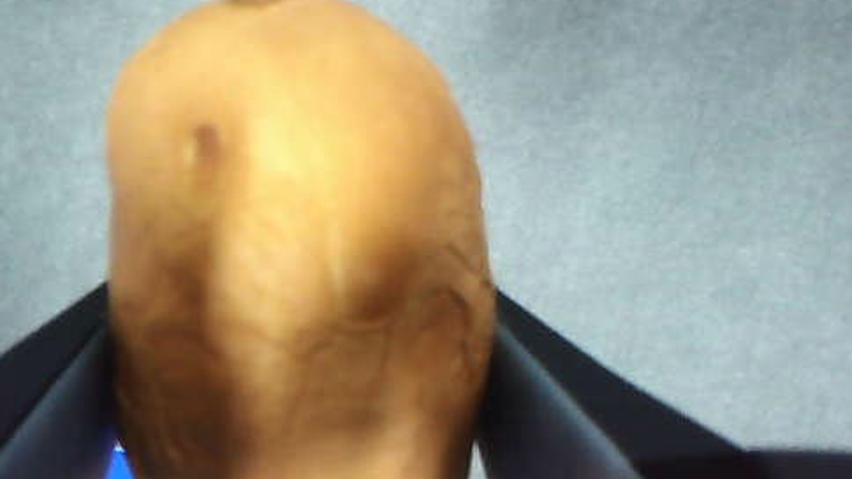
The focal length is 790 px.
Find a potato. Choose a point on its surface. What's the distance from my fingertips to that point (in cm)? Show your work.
Where the fingertips would meet: pixel (308, 293), depth ≈ 13.4 cm
Potato: pixel (301, 293), depth ≈ 8.3 cm
Forward = object depth − fingertip depth = 8.3 − 13.4 = -5.1 cm
Right of the fingertips ≈ -0.1 cm
Down from the fingertips ≈ -1.0 cm
Straight-line distance = √(forward² + right² + down²) = √((-5.1)² + (-0.1)² + (-1.0)²) = 5.2 cm
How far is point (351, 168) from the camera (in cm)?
8.5
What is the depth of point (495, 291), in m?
0.123
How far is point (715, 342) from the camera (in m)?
0.313
